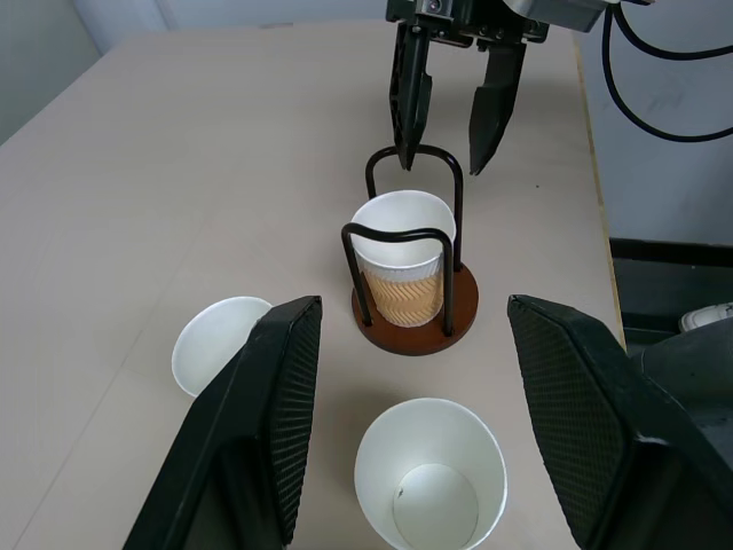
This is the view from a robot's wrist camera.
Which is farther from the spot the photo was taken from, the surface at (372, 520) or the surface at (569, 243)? The surface at (569, 243).
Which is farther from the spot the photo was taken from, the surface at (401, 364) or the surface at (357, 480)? The surface at (401, 364).
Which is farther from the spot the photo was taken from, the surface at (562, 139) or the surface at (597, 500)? The surface at (562, 139).
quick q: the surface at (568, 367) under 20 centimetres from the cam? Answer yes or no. Yes.
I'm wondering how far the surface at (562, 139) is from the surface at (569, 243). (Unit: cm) Approximately 14.3 centimetres.
